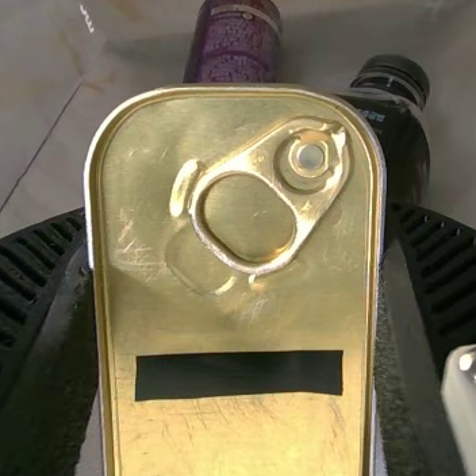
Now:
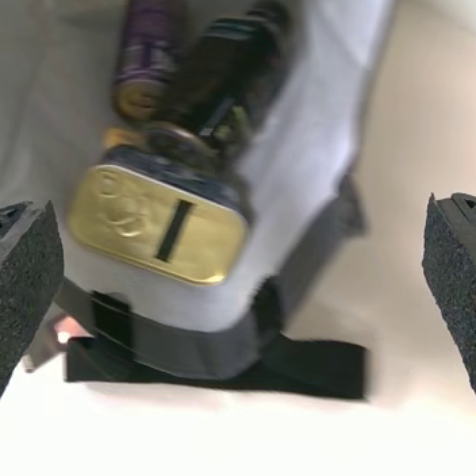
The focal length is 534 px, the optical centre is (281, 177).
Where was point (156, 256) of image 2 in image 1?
out of view
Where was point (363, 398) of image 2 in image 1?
out of view
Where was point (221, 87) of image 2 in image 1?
hidden
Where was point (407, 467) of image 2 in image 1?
out of view
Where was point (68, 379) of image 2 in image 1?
out of view
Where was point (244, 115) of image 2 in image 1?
hidden
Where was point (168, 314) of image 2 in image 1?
out of view
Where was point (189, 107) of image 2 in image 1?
hidden
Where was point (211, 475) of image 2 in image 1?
out of view
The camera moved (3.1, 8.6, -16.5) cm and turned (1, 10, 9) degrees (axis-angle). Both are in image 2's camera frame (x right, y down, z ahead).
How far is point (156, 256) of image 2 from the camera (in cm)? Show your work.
In image 1: out of view, so can't triangulate
Estimated depth ≈ 31.8 cm
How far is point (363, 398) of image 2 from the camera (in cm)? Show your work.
In image 1: out of view, so can't triangulate
Estimated depth ≈ 29.5 cm
